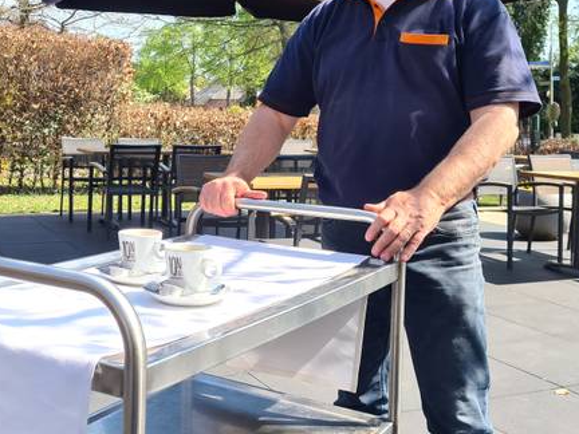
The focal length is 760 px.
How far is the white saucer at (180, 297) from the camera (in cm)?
119.9
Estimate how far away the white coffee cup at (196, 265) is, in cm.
123.7
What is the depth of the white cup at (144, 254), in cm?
140.3
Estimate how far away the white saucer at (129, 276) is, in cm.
137.0
